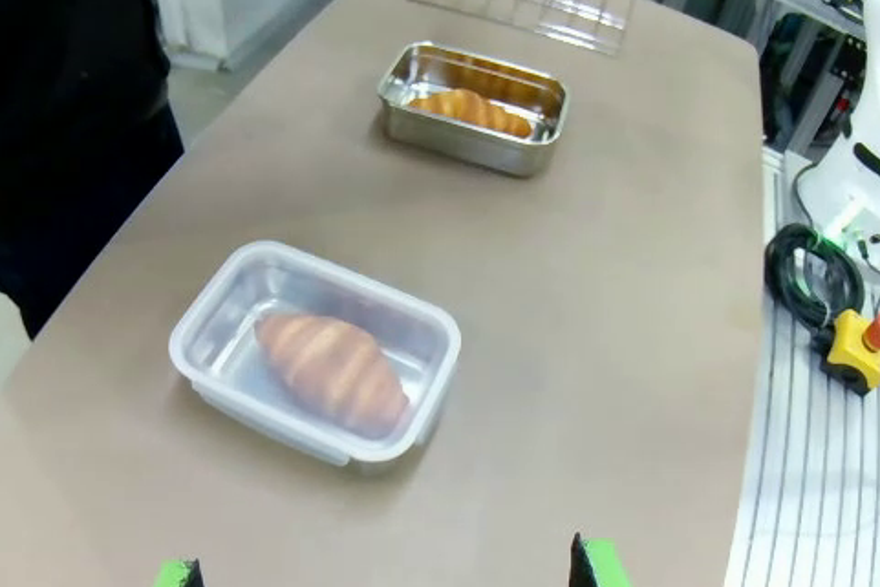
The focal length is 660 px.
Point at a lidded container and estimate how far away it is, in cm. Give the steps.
Position in the image: (315, 350)
Edges: (192, 303), (438, 408)
Apparent size = √((438 - 192)² + (408 - 303)²) = 267 px
Actual size ≈ 19.8 cm
Distance from the camera = focal length · actual size / apparent size = 660 · 19.8 / 267 = 48.9 cm
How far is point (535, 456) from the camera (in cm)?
49.3
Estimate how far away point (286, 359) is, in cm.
48.6
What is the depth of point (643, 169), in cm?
66.6
